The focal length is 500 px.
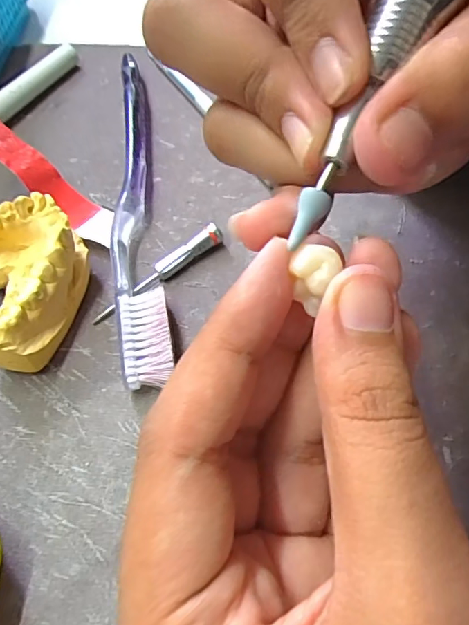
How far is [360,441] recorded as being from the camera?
79 millimetres

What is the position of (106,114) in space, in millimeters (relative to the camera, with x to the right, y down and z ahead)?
(-65, -100, 249)

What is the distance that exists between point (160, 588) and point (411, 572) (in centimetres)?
3.8

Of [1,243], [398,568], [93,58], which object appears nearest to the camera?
[398,568]

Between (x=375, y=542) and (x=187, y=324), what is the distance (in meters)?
0.121

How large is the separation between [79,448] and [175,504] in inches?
3.57

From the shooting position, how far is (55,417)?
16.6cm

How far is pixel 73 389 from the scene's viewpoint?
0.171 m

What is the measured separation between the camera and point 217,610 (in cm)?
7.8

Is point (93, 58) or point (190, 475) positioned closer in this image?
point (190, 475)

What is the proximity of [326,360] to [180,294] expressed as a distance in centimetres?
11.1

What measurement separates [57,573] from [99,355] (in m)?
0.070

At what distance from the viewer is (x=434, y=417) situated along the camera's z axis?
0.162 metres

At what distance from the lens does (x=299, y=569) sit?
0.098m

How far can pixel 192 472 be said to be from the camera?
8.2cm

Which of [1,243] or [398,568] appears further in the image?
[1,243]

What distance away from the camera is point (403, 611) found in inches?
2.65

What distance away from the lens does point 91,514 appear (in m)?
0.149

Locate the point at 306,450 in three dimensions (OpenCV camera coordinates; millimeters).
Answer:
(15, 29, 104)

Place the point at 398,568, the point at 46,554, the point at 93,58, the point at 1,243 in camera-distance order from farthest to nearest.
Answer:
1. the point at 93,58
2. the point at 1,243
3. the point at 46,554
4. the point at 398,568

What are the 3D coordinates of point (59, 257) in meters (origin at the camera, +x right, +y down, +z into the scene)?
(-0.061, -0.019, 0.173)

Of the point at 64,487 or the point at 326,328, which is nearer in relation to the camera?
the point at 326,328

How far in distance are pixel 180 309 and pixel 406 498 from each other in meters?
0.126
